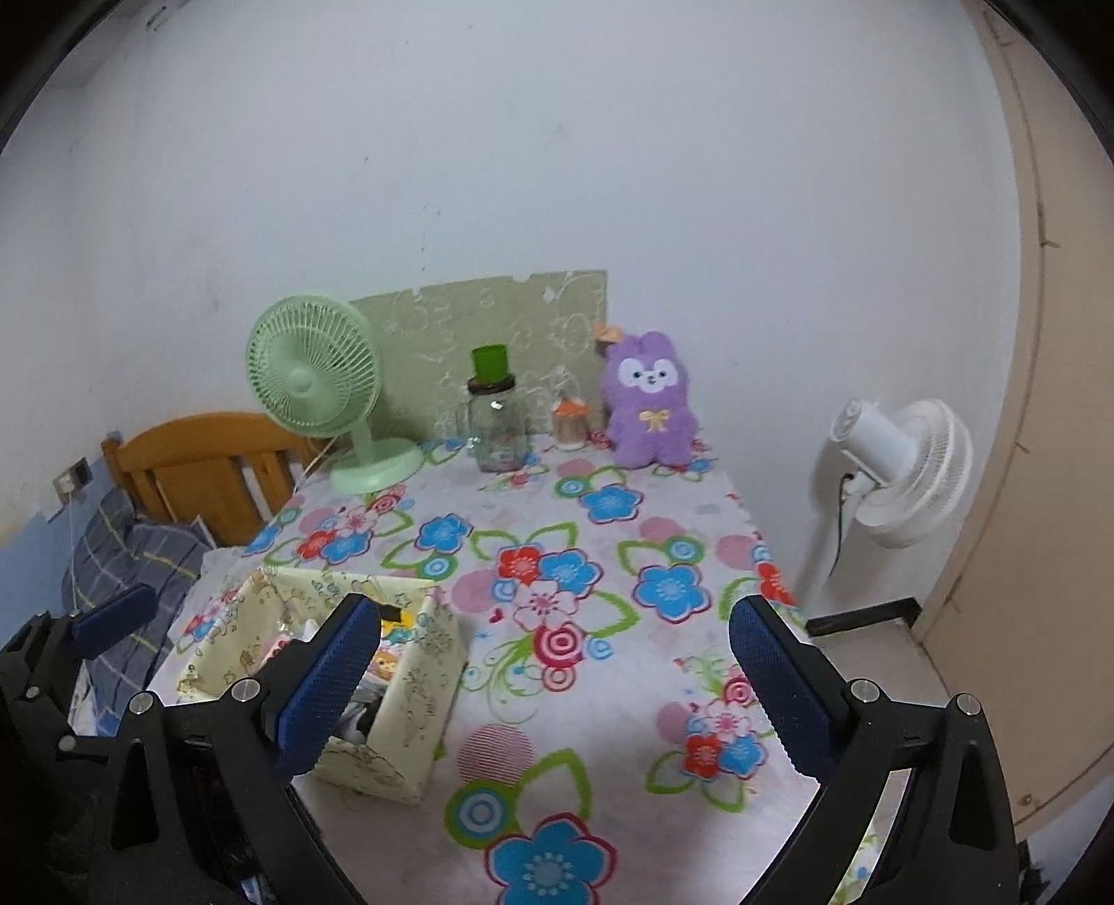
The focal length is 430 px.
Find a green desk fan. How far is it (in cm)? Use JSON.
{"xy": [315, 369], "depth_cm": 49.2}
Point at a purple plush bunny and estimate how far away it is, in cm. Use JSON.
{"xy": [644, 384], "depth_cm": 61.9}
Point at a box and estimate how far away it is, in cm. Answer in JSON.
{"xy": [392, 768], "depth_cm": 20.2}
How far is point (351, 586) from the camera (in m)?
0.32
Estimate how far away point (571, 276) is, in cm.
64.3
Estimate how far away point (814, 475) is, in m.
0.80
